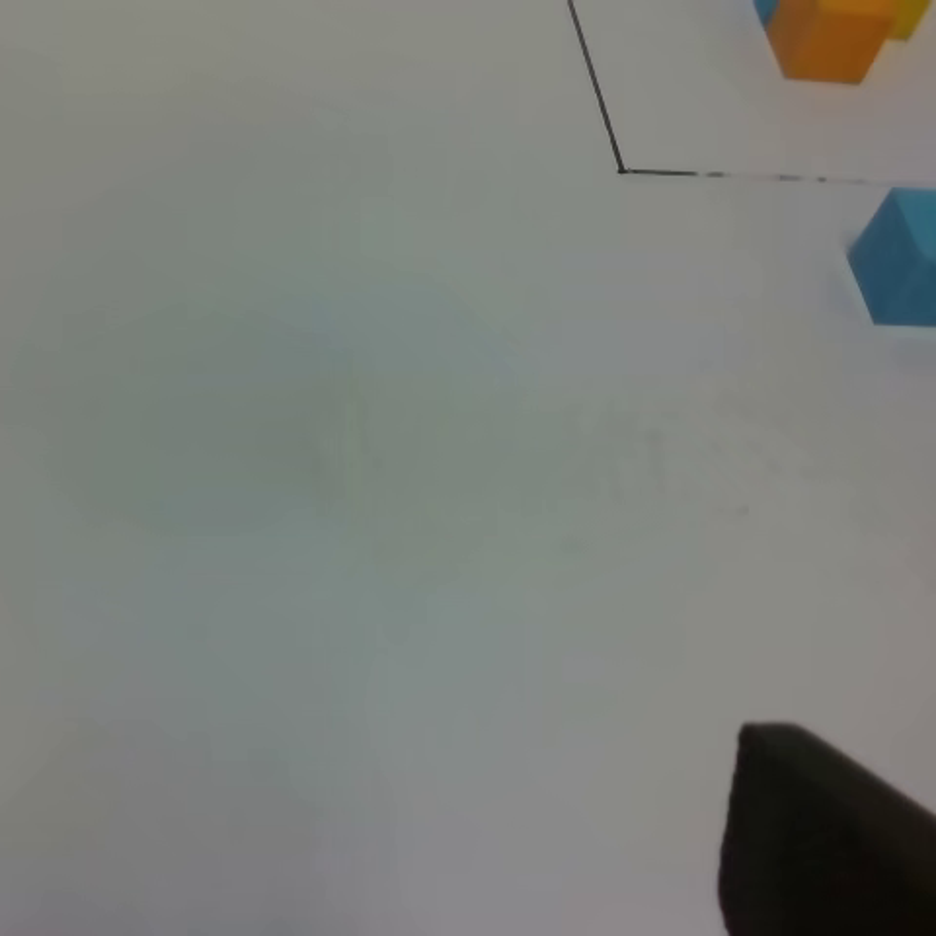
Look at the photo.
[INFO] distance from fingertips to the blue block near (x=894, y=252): 0.43m
